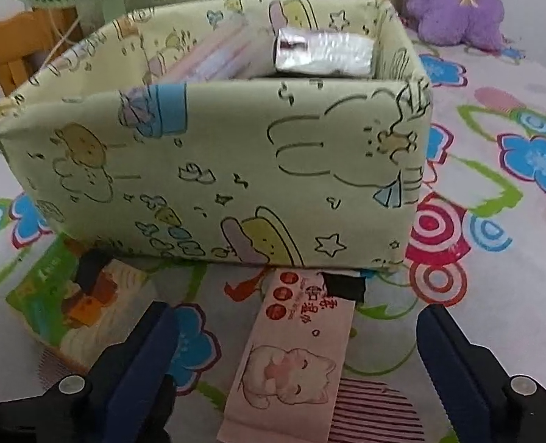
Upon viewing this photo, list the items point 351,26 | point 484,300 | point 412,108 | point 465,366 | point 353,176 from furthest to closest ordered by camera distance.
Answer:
point 351,26 > point 484,300 > point 353,176 > point 412,108 > point 465,366

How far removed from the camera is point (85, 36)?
559 mm

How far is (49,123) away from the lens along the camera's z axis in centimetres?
12.9

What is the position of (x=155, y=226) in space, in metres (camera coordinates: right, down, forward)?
(-0.055, 0.003, 0.170)

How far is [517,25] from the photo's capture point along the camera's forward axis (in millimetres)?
477

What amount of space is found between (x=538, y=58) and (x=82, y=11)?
0.829 meters

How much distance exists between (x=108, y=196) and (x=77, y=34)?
0.569m

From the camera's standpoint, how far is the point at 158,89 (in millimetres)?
117

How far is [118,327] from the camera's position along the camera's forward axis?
147 millimetres

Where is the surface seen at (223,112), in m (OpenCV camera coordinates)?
(-0.016, -0.036, 0.119)

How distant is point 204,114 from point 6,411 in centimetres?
10.7

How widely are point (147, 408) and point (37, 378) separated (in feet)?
0.358

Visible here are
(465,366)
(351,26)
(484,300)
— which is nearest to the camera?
(465,366)

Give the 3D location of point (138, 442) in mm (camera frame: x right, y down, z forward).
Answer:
(-36, 58, 82)

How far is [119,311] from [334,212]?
10.0 cm

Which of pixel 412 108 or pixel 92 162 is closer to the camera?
pixel 412 108

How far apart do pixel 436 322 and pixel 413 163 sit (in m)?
0.057

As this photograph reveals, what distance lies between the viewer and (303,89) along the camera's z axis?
0.365 feet

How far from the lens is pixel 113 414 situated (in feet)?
0.227

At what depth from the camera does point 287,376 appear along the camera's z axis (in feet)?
0.440

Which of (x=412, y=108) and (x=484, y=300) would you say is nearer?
(x=412, y=108)

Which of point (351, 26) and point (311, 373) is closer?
point (311, 373)

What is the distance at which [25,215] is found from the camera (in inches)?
9.36
